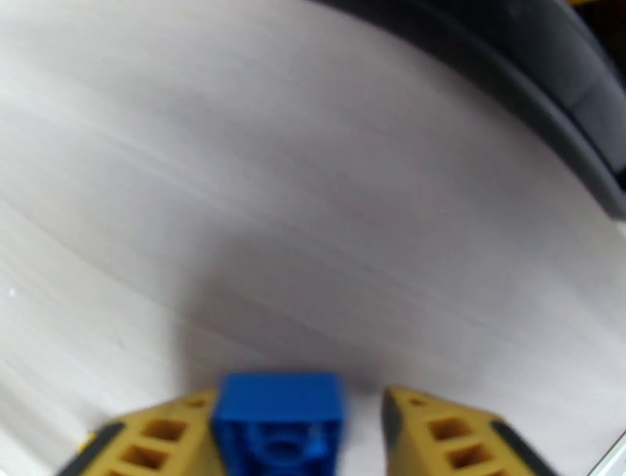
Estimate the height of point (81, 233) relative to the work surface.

Roughly 0.0 in.

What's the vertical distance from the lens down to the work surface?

Roughly 3.2 in.

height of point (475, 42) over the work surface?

Roughly 1.3 in.

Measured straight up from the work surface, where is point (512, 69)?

Roughly 1.3 in.

